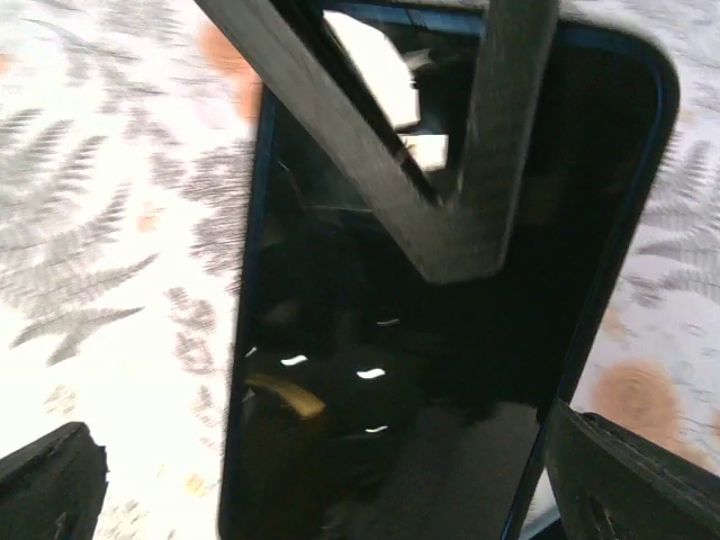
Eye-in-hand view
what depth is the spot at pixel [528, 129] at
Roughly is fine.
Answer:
Roughly 0.08 m
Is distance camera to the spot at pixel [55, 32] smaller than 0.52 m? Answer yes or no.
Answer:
Yes
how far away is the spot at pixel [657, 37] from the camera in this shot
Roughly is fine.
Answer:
Roughly 0.32 m
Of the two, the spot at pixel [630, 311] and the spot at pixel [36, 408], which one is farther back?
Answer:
The spot at pixel [630, 311]
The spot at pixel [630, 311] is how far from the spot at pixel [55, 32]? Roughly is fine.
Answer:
Roughly 0.35 m
